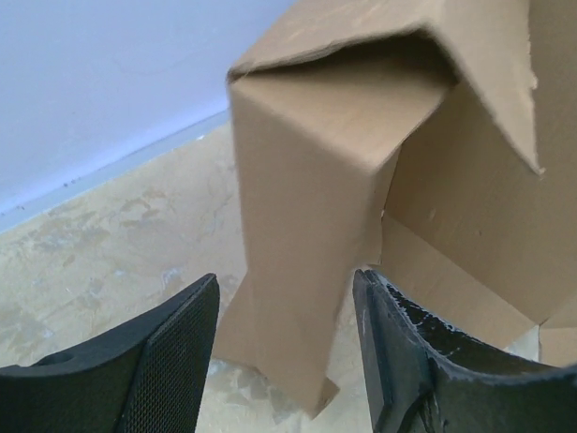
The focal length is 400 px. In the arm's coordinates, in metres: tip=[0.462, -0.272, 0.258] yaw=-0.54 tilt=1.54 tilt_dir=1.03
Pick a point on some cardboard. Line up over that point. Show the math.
Cardboard: pixel (389, 111)
Where the gripper would land: (260, 426)
Gap right in the image ≈ 0.023 m
Gap up in the image ≈ 0.029 m
Image right, in the arm's axes = (cos(yaw), sin(yaw)) = (cos(-0.54), sin(-0.54)) = (0.858, -0.514)
Image up, in the arm's axes = (-sin(yaw), cos(yaw)) = (0.514, 0.858)
Move = gap right * image right + gap up * image up = 0.023 * (0.858, -0.514) + 0.029 * (0.514, 0.858) = (0.035, 0.013) m
New position = tip + move = (0.462, -0.272) + (0.035, 0.013) = (0.497, -0.259) m
Distance to move = sqrt(0.035^2 + 0.013^2) = 0.037 m
Lined up to begin with (within 0.02 m)? 0.037 >= 0.02, so no
